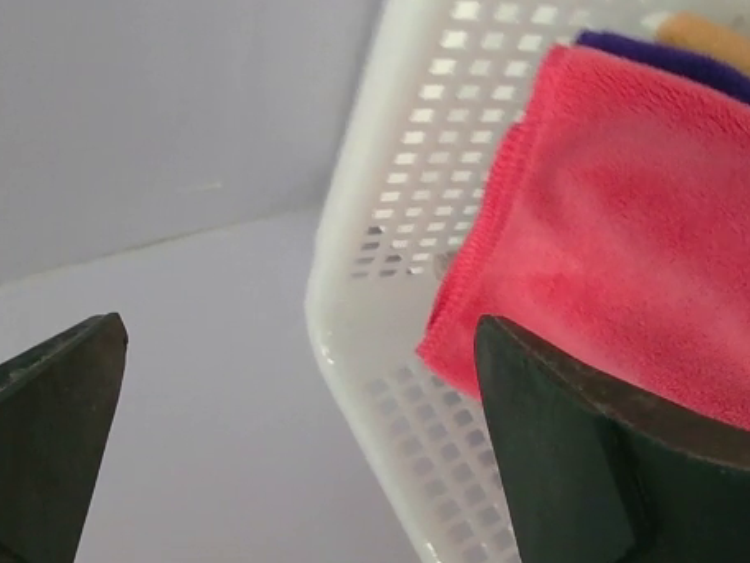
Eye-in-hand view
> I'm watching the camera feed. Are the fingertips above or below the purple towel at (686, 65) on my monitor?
In the image, the fingertips are below the purple towel at (686, 65).
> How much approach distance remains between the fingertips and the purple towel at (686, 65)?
Roughly 3.5 in ahead of the tips.
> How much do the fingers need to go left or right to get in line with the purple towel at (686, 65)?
Probably 4.7 in right.
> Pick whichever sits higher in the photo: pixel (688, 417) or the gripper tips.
The gripper tips are higher in the photo.
